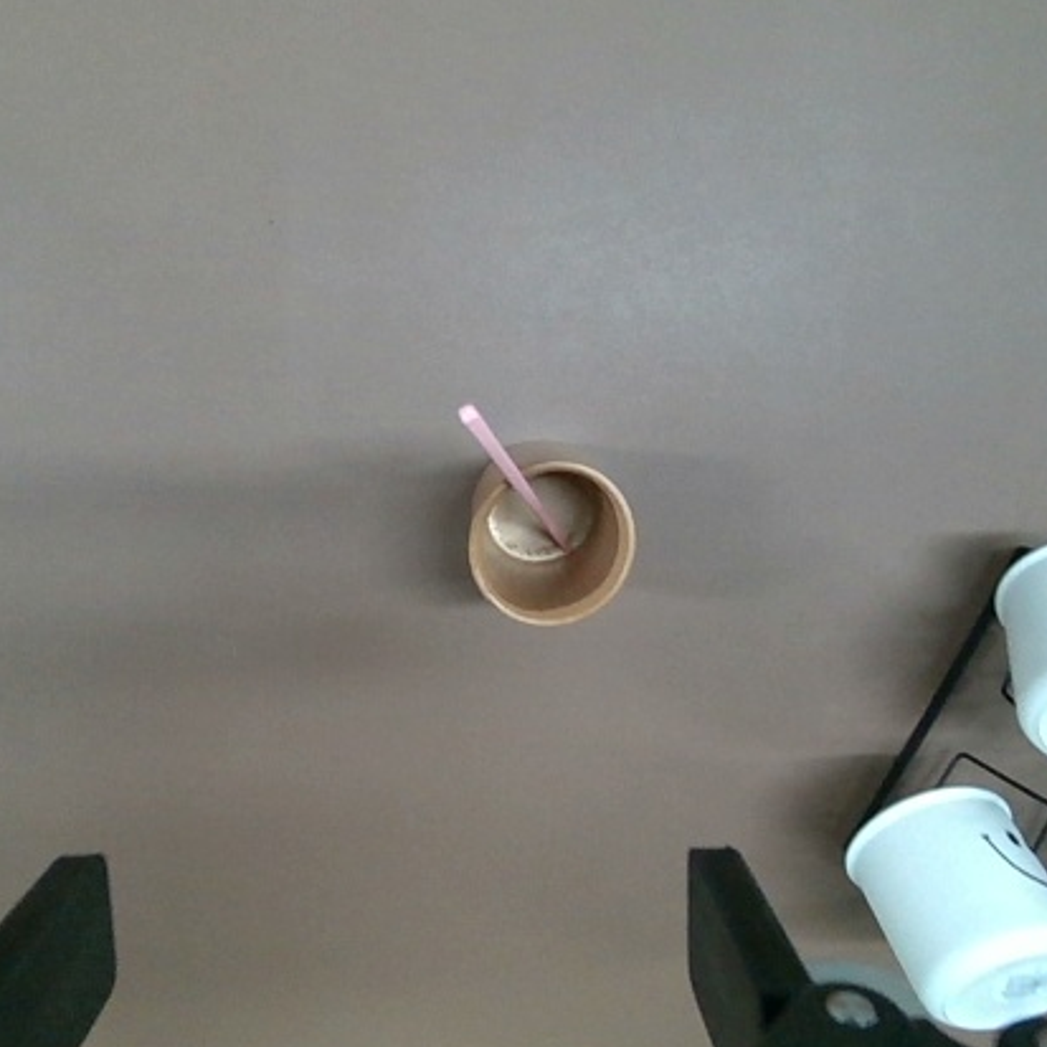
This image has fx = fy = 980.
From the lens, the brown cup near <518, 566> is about 0.577 m away.
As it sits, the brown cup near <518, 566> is 0.117 m tall.
